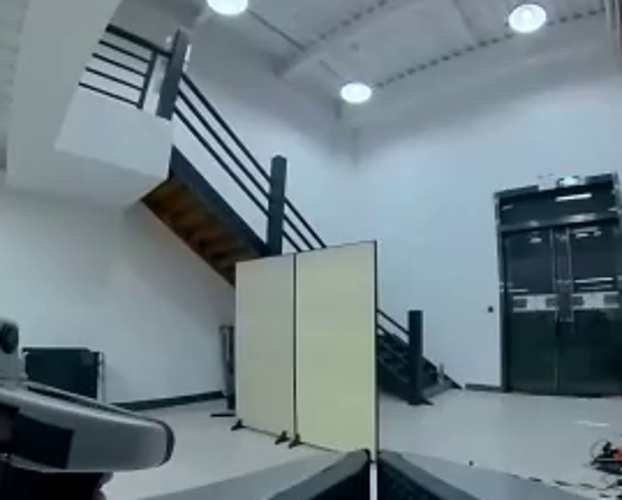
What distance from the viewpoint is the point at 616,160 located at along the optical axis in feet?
12.921

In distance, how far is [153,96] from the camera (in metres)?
3.663

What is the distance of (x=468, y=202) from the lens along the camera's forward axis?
5.487 meters

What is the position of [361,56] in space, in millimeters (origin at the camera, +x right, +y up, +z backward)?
(854, 3650, -6155)

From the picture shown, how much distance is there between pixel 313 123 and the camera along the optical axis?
6.772 m

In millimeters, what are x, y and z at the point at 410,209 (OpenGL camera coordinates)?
(1797, 764, -6186)

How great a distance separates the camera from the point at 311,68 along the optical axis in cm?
652.5

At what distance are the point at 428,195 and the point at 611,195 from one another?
3036mm

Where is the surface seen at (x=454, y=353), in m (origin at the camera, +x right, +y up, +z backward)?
(2.326, -1.683, -5.205)

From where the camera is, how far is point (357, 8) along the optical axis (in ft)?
16.797

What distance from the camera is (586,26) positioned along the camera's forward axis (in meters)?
4.325

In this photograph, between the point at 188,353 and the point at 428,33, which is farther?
the point at 428,33

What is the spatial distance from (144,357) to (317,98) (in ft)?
18.763

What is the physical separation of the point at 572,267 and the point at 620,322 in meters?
1.096

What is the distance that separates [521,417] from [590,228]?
3.040m

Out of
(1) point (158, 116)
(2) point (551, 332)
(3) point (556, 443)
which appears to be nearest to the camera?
(3) point (556, 443)

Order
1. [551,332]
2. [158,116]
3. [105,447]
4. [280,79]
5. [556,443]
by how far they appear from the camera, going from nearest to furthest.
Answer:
[105,447]
[556,443]
[158,116]
[551,332]
[280,79]

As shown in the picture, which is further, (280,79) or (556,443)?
(280,79)

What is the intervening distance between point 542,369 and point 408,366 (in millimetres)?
2125

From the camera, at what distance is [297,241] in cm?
510.9

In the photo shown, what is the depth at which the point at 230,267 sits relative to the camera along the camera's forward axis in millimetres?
5122

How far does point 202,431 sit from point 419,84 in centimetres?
688.5
